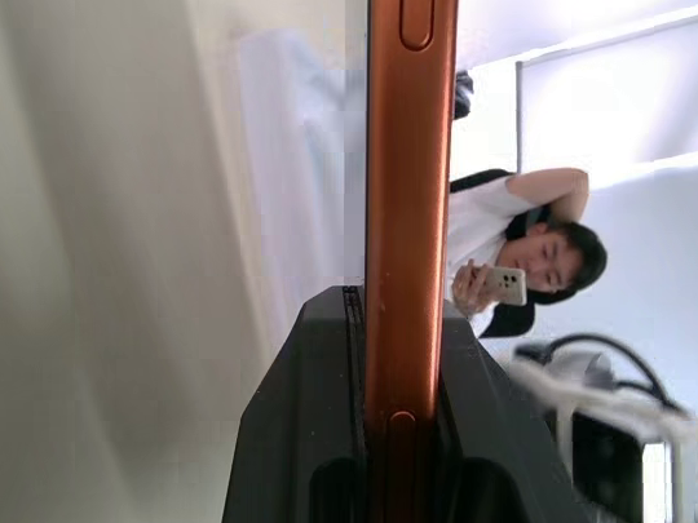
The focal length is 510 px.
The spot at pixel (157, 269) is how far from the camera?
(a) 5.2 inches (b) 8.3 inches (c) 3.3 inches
a

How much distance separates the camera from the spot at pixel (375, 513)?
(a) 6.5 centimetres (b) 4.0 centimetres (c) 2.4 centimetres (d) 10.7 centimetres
a

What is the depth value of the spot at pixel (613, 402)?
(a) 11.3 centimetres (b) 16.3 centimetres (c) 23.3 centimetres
c

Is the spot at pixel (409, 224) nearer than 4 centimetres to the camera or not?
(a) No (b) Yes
a

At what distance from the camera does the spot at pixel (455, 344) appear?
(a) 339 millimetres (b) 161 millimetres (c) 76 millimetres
c

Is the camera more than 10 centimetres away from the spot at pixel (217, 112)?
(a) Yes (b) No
a

